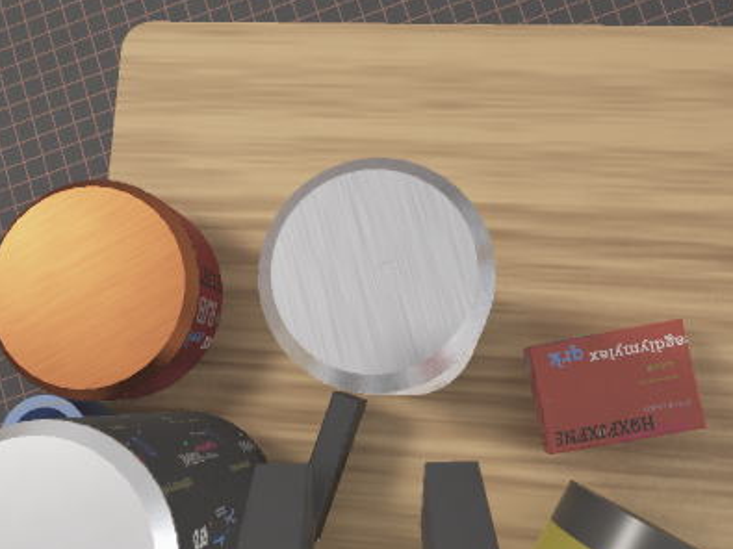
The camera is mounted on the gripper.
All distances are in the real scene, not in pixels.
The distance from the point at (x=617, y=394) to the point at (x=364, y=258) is 14.3 cm.
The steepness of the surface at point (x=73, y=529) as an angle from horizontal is 0 degrees.
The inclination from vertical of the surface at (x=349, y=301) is 90 degrees.
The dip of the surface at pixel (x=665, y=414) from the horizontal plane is 0 degrees.
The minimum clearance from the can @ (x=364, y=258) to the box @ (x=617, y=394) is 1.9 cm.
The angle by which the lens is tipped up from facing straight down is 12 degrees.
